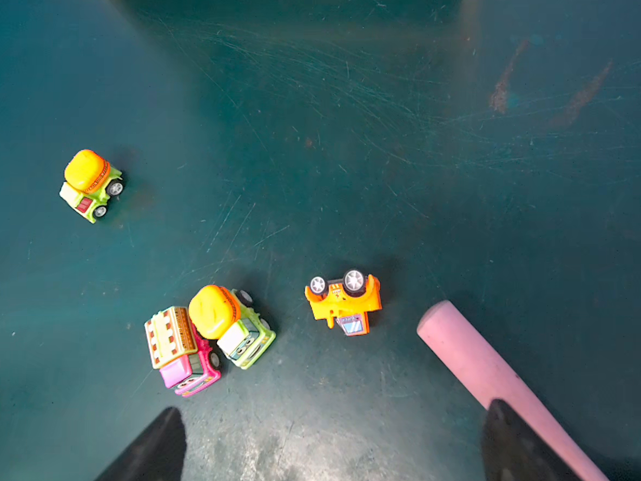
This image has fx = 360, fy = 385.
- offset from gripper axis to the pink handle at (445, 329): Right by 6.8 centimeters and down by 5.2 centimeters
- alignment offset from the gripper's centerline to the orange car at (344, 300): Right by 1.4 centimeters and down by 4.9 centimeters
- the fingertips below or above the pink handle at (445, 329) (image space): Below
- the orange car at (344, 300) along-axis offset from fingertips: 10.8 centimeters
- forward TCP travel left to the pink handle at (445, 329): 8.8 centimeters
